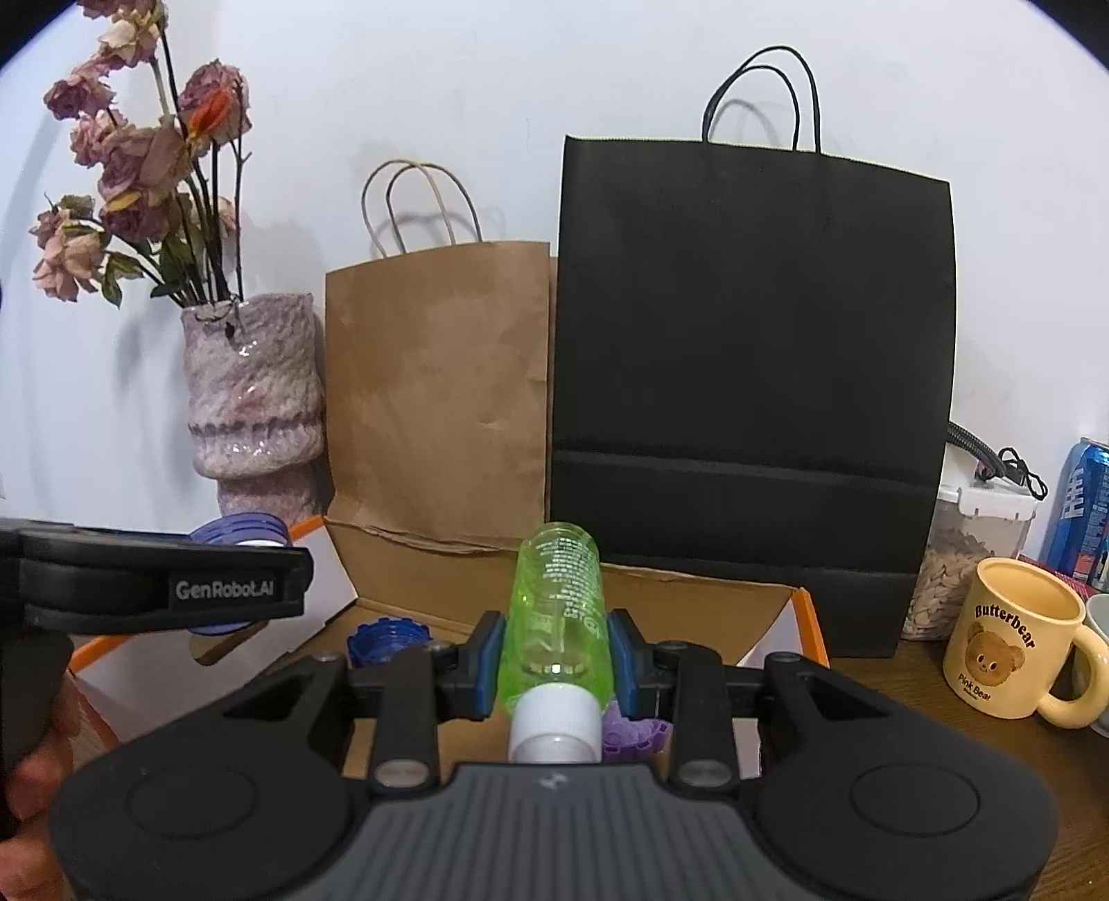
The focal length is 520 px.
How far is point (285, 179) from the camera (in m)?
0.400
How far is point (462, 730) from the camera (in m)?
0.259
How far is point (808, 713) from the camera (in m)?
0.068
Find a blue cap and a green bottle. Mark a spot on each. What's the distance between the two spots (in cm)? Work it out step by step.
Blue cap: pixel (375, 642), depth ≈ 29.7 cm
Green bottle: pixel (556, 640), depth ≈ 12.1 cm
Offset across the image ≈ 12.4 cm
Depth offset = 29.7 − 12.1 = 17.6 cm
Total distance = √(offset across the image² + depth offset²) = √(12.4² + 17.6²) = 21.5 cm
